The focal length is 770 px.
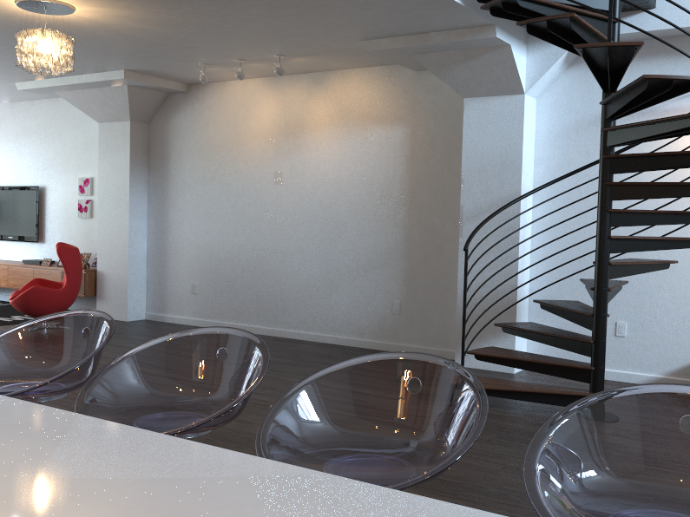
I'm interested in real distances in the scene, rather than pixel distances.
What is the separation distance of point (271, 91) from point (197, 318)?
116 inches

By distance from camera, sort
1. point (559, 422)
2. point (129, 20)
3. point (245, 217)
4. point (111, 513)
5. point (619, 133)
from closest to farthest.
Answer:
point (111, 513) → point (559, 422) → point (619, 133) → point (129, 20) → point (245, 217)

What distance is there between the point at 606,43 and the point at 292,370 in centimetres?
389

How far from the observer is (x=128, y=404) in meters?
2.19

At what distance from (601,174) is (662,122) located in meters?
0.65

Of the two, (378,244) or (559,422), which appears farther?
(378,244)

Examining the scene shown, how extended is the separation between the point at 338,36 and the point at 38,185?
6.32 meters

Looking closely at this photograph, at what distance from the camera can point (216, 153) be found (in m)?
9.38

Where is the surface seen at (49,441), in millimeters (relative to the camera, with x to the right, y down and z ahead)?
(-620, 384, 1635)

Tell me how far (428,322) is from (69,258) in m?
4.25

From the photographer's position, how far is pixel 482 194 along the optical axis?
23.4ft

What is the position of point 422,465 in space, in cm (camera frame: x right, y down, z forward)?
(18, 47, 174)

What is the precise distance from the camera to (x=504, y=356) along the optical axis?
18.9ft

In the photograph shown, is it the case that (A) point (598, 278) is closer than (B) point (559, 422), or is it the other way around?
(B) point (559, 422)

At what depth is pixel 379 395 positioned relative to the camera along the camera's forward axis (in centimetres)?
193

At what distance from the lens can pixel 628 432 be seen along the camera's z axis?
1.61 metres

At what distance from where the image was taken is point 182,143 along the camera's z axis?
969 centimetres

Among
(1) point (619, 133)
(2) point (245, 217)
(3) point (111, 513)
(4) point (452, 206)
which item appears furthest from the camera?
(2) point (245, 217)

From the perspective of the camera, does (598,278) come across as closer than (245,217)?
Yes

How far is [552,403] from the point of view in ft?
18.0

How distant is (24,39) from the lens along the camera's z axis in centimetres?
603

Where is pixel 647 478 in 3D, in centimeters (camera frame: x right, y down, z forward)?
(63, 46, 158)

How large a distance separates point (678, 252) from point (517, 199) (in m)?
1.52
